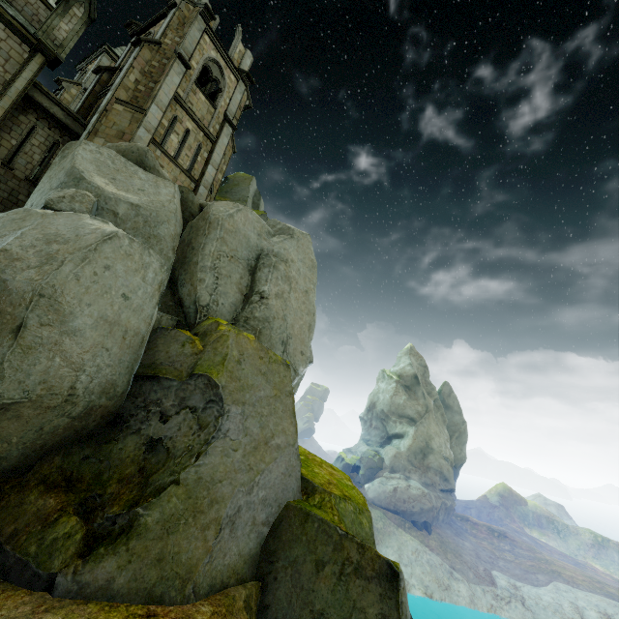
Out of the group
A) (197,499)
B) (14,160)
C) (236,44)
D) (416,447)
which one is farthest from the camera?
(416,447)

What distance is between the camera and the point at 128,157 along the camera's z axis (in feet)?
43.9

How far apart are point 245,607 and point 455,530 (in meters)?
48.4

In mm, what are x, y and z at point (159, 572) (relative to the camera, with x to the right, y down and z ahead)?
(-3048, 5323, 6273)

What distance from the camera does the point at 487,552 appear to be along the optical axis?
40.0m

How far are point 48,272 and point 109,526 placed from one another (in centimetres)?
570

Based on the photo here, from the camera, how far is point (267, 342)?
14.2m

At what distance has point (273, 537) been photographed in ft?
27.2

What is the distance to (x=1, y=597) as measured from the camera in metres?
5.32

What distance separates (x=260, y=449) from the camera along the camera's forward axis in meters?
9.02

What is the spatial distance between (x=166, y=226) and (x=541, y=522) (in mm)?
78257

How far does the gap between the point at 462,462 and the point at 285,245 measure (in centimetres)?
6376

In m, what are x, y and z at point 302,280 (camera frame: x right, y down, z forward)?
(-0.42, -1.73, 18.11)

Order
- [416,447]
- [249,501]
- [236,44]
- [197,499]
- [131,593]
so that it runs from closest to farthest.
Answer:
1. [131,593]
2. [197,499]
3. [249,501]
4. [236,44]
5. [416,447]

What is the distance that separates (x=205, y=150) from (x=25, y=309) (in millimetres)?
16802

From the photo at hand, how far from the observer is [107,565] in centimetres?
605

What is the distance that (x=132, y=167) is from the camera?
12.7 metres

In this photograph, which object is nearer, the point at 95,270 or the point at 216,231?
the point at 95,270

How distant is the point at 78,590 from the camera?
5.72 m

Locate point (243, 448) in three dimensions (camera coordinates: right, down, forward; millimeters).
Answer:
(-1863, 3903, 8703)

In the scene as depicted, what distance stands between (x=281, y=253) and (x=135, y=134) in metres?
9.23

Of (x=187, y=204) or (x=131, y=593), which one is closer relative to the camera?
(x=131, y=593)
